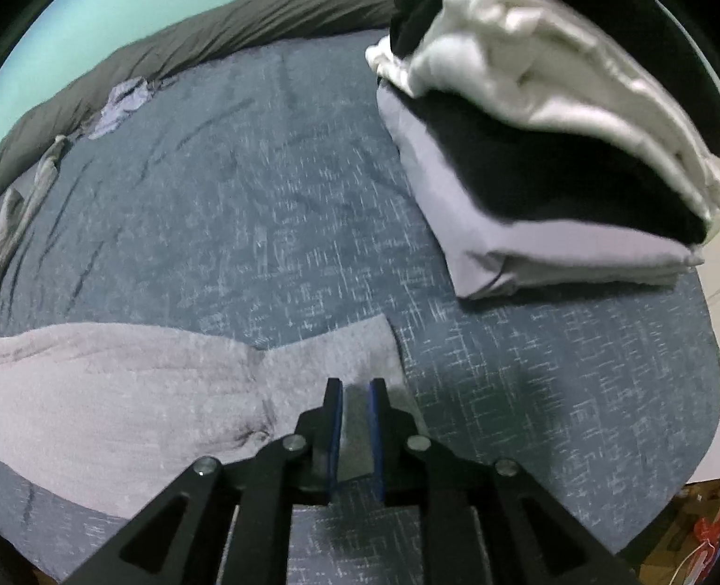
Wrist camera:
Operator: Looking at this photo, is point (x=360, y=353) farther from the camera than point (x=470, y=214)? Answer yes or no.
Robot: yes
Operator: Compute the norm of the vector from point (x=470, y=214) to point (x=400, y=400). Answer in centimetres. Just the number.
Robot: 11.5
Operator: Estimate the distance that separates point (x=360, y=353) and point (x=447, y=418). Answer in centimetres. Just the number.
Robot: 6.8
Operator: Determine whether point (x=314, y=176) is located at a distance greater than 20 cm from the camera. Answer yes or no.
Robot: yes
Operator: what is distance of point (x=400, y=400) to the camera
Answer in centimetres. Just the number.
Robot: 16.2
Operator: Any idea how far point (x=505, y=454) is from point (x=314, y=176) in centimetres? Just the number.
Robot: 28.2
Operator: Judge whether point (x=167, y=392) lies more than 30 cm away from the camera. Answer yes or no.
Robot: no
